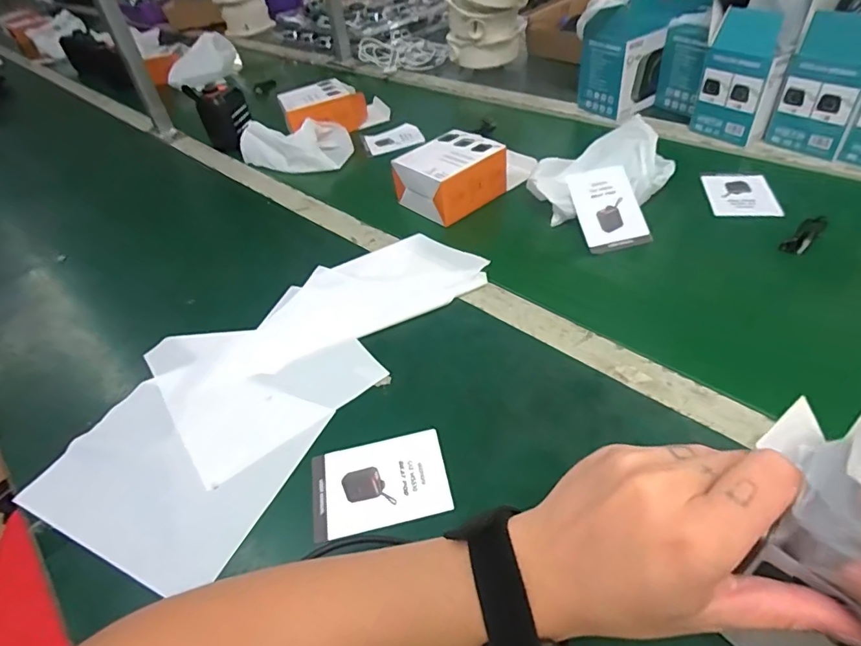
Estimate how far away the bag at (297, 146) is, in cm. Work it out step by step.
Edges: (239, 148), (353, 145)
Physical size ≈ 17.6 cm
Size in pixels = √((353 − 239)² + (148 − 145)²) = 114 px
Focal length ≈ 500 px
Distance from the camera = focal length × physical size / size in pixels = 500 × 17.6 / 114 = 77.2 cm
